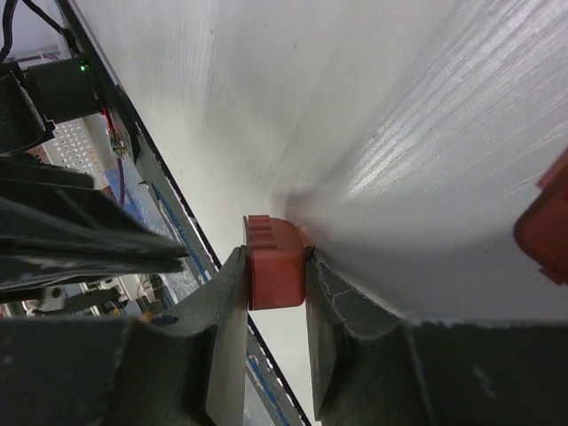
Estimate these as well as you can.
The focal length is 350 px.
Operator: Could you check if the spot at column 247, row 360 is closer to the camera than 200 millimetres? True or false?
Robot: false
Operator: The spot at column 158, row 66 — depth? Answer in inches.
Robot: 8.7 inches
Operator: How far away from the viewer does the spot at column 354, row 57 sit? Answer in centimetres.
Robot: 8.7 centimetres
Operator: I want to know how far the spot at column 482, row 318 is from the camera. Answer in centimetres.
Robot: 8.7 centimetres
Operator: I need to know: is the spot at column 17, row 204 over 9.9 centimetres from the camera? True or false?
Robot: true
